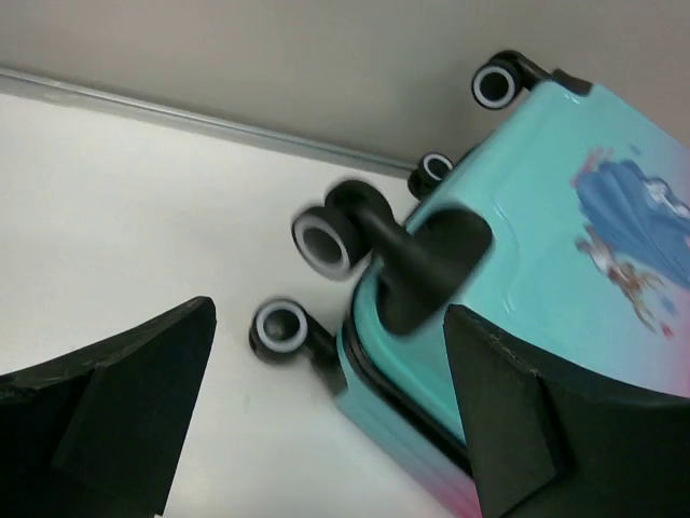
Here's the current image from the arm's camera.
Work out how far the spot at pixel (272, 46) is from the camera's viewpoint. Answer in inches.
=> 20.2
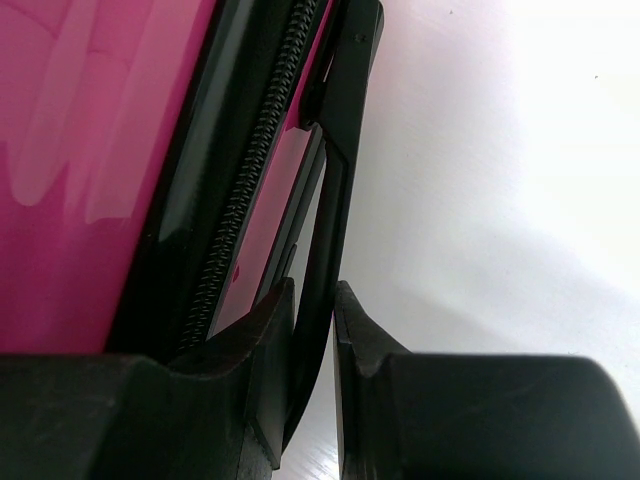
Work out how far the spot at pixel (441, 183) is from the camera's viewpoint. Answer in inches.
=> 7.9
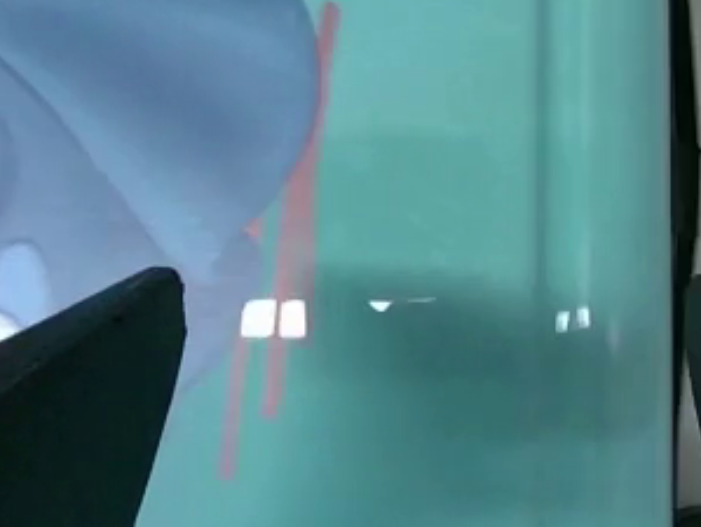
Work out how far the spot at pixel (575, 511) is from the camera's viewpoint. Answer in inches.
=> 7.0
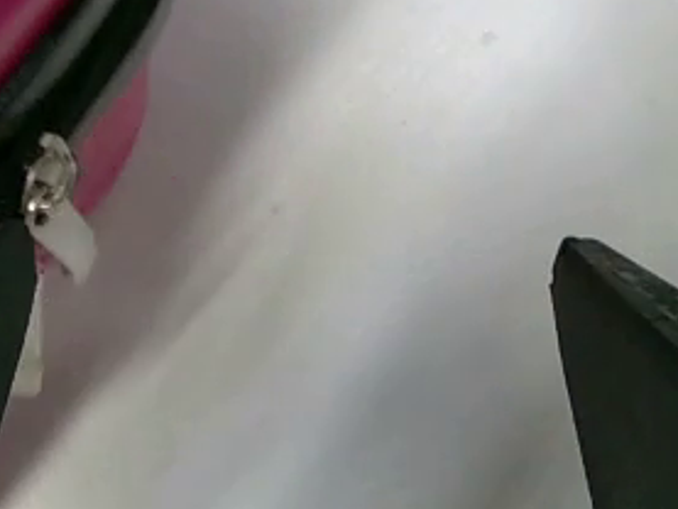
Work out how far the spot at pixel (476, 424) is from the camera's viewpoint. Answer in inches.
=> 11.8
